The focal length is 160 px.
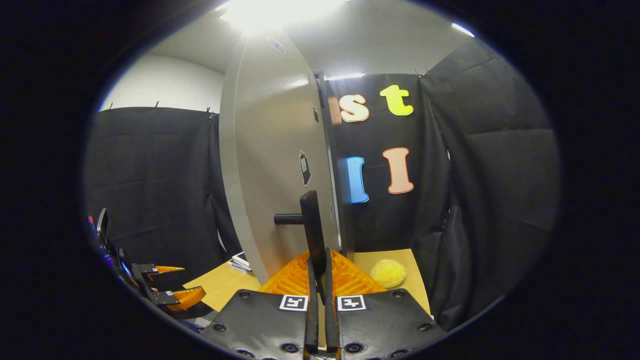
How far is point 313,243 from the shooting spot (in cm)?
11.3

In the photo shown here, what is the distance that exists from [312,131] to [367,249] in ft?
3.222

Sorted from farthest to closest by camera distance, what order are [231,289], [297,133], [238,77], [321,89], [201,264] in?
1. [201,264]
2. [231,289]
3. [321,89]
4. [297,133]
5. [238,77]

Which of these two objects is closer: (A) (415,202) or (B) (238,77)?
(B) (238,77)

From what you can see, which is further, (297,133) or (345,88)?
(345,88)

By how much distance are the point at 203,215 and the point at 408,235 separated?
142.0cm

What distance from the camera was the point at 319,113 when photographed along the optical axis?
33.9 centimetres

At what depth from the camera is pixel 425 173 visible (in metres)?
0.846

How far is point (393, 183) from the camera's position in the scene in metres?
0.902

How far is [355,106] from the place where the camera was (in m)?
0.900

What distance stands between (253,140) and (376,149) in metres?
0.909

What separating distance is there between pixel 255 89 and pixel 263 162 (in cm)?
7.2

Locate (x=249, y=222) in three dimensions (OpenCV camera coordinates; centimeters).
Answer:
(-4.7, 2.8, 9.5)

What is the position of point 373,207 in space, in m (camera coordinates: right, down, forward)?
(0.318, 0.162, 0.933)

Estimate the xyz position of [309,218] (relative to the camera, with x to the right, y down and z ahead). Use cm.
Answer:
(-0.8, 2.8, 11.1)

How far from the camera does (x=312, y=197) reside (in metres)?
0.119

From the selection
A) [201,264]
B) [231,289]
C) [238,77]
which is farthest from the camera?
[201,264]

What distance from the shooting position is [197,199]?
861 mm

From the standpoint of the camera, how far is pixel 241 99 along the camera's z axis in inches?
3.43

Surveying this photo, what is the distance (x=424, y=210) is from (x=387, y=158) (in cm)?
44.5

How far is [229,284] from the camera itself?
0.599 meters

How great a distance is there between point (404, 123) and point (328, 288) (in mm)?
1077
